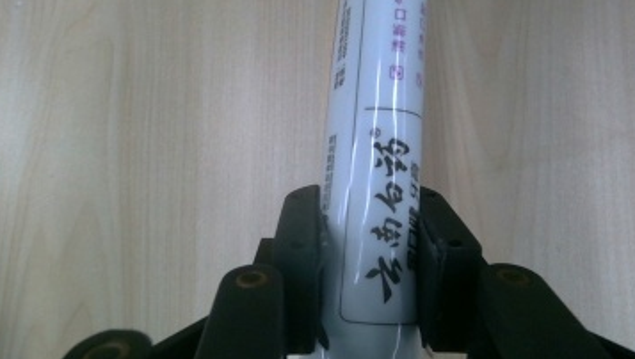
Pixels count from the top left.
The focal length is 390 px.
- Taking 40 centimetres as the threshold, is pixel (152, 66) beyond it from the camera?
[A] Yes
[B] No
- B
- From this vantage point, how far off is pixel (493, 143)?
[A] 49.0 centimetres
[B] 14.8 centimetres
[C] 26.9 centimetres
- B
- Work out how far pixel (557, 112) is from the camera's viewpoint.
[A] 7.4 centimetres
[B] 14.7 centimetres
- B
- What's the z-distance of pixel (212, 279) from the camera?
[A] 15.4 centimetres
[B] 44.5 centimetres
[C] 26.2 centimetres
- A
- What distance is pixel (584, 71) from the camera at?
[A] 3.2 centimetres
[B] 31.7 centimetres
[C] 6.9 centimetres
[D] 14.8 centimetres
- D
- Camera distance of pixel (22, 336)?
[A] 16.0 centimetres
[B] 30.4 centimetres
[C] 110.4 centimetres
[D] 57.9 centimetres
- A
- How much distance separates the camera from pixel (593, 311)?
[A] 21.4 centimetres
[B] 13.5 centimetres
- B
